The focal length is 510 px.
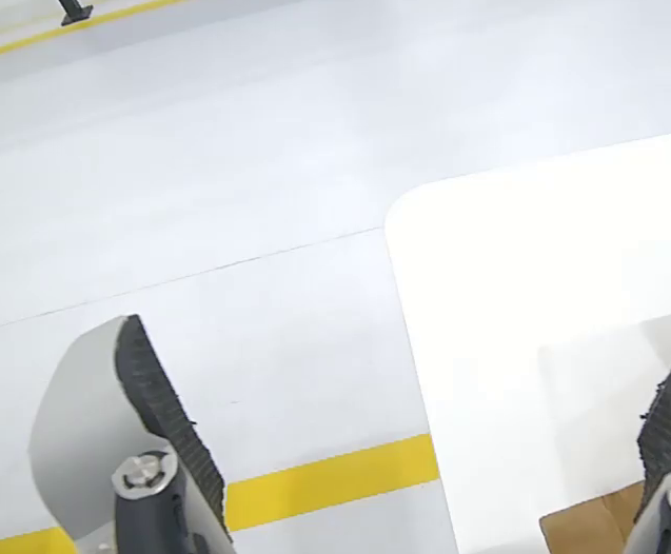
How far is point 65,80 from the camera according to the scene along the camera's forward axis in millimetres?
2217

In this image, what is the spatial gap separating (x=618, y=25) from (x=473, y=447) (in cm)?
190.3

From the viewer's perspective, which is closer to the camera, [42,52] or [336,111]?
[336,111]

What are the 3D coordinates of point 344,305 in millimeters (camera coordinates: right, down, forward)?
(23, 69, 1216)

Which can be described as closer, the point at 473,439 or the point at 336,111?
the point at 473,439

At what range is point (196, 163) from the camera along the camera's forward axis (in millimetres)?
1681

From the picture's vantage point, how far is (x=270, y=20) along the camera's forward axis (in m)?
2.16

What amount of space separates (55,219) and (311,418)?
1101mm

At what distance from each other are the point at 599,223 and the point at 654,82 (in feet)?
4.72

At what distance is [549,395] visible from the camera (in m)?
0.30

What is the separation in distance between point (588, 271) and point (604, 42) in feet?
5.43

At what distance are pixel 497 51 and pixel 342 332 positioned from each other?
1174mm

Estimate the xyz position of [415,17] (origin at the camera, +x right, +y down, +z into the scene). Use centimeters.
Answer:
(30.0, -97.2, 195.5)

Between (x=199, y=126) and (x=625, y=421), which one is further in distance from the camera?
(x=199, y=126)

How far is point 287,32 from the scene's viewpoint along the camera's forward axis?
6.814ft

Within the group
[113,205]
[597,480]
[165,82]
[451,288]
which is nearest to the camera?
[597,480]

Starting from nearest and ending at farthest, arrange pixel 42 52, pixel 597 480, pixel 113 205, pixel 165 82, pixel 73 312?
pixel 597 480 → pixel 73 312 → pixel 113 205 → pixel 165 82 → pixel 42 52

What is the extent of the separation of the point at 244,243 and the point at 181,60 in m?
1.07

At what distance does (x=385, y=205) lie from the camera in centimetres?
139.1

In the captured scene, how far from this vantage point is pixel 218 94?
75.13 inches

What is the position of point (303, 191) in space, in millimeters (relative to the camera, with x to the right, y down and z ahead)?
(-86, -241, 1497)

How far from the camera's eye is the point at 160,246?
4.870ft

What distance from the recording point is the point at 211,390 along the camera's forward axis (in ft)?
3.81
